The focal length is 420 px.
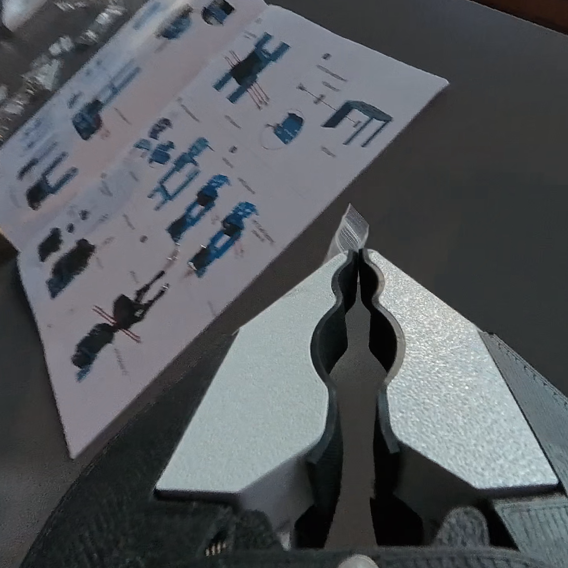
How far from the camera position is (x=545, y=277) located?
0.147 metres

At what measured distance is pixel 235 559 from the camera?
0.177 ft

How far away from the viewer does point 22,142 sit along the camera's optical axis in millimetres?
497

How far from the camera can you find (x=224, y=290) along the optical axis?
24.2 cm

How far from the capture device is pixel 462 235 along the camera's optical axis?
0.573 feet

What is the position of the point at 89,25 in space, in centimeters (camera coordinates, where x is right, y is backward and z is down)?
(-22.0, -56.6, -31.0)

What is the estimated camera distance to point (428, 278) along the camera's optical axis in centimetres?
17.5

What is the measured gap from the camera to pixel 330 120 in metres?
0.256

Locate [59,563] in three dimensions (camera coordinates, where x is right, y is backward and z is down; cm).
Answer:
(-2.8, -6.2, 3.7)

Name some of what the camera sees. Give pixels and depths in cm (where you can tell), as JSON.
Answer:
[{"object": "white instruction sheet", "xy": [199, 171], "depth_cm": 30.6}, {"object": "small clear plastic bag", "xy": [350, 233]}]

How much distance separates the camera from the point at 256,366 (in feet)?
0.294
